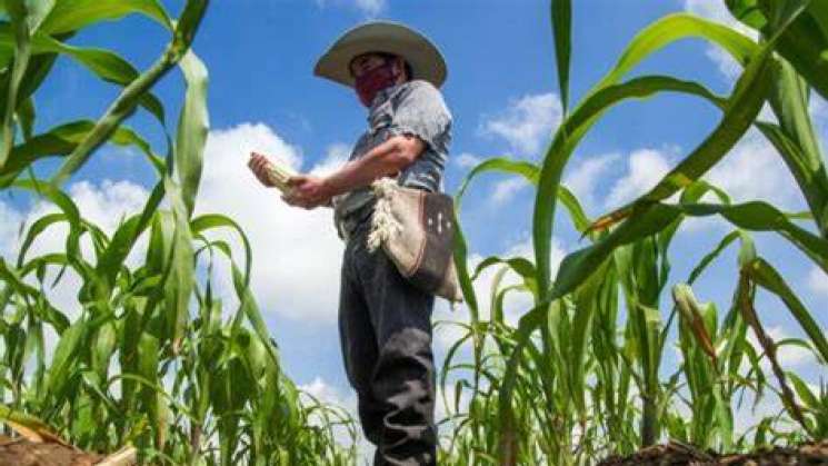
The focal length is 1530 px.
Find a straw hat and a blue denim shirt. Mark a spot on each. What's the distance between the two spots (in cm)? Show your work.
Straw hat: at (382, 43), depth ≈ 472.7 cm
Blue denim shirt: at (403, 120), depth ≈ 437.5 cm
Offset in the image plane ≈ 27.1 cm
Depth offset = 472.7 - 437.5 = 35.2 cm
Total distance = √(offset in the image plane² + depth offset²) = √(27.1² + 35.2²) = 44.4 cm
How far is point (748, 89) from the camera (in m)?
2.622
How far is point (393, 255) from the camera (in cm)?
425.0
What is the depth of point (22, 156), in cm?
287.9
